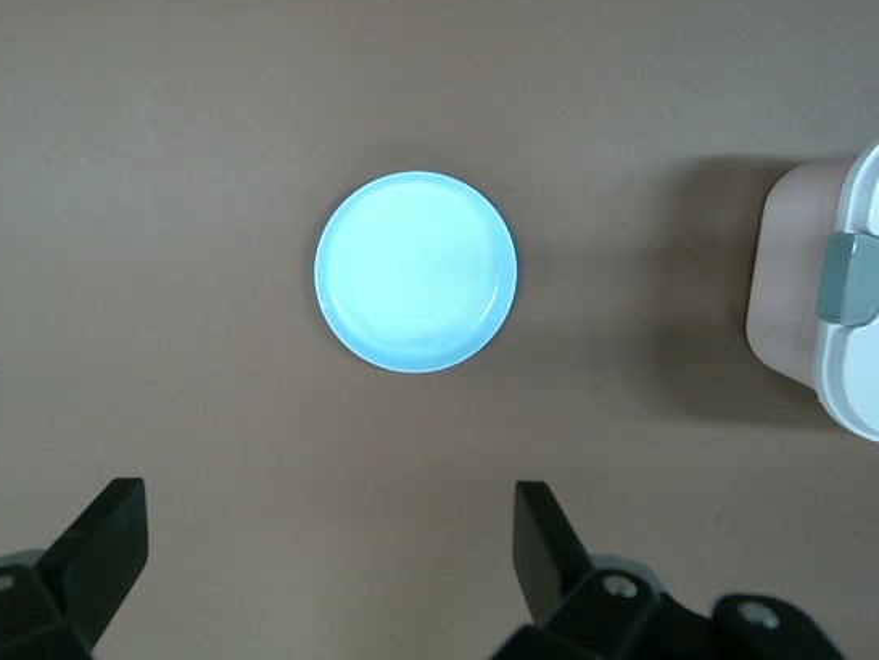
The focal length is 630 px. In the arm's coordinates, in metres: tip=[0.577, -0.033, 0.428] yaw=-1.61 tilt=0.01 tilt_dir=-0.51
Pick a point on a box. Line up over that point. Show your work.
Box: pixel (850, 290)
Going straight down, the gripper lands at: (356, 312)
Gap right in the picture ≈ 0.349 m
Gap up in the picture ≈ 0.030 m
Picture right, in the arm's axes = (cos(yaw), sin(yaw)) = (cos(-1.61), sin(-1.61)) = (-0.039, -0.999)
Picture up, in the arm's axes = (-sin(yaw), cos(yaw)) = (0.999, -0.039)
Move = gap right * picture right + gap up * picture up = 0.349 * (-0.039, -0.999) + 0.030 * (0.999, -0.039) = (0.016, -0.350) m
New position = tip + move = (0.577, -0.033) + (0.016, -0.350) = (0.593, -0.383) m
Length of the move = sqrt(0.016^2 + (-0.350)^2) = 0.350 m
Lined up already (within 0.02 m)? 0.350 >= 0.02, so no
